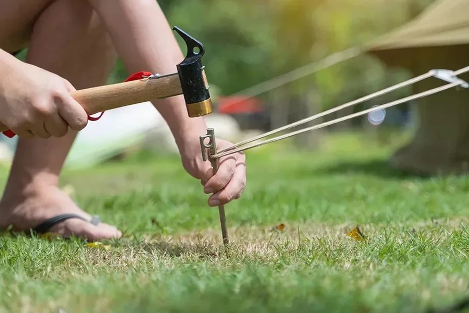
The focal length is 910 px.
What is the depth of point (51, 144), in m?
1.505
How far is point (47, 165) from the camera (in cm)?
150.3
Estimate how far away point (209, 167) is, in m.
1.277
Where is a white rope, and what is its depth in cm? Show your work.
Pixel: (333, 110)
Opposite edges: (219, 152), (431, 74)
Size in pixels = sqrt((431 - 219)**2 + (152 - 74)**2) = 226 px
Real size ~ 33.0 cm
Depth = focal length * real size / size in pixels = 910 * 33.0 / 226 = 132.9 cm
